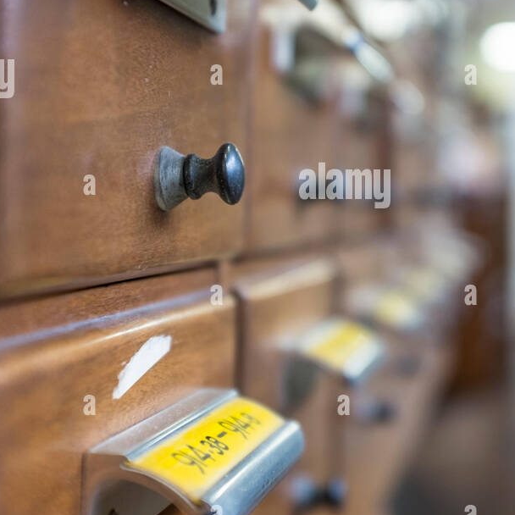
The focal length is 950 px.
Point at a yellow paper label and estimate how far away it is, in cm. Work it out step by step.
Location: (208, 446)
Edge pixels: (151, 475), (274, 412)
Size in the image = sqrt((274 - 151)**2 + (475 - 412)**2) = 138 px
Physical size ~ 4.2 cm
Distance = focal length * physical size / size in the image = 950 * 4.2 / 138 = 28.9 cm
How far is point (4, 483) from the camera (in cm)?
23.8
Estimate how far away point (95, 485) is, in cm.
26.9
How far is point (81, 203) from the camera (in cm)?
26.2
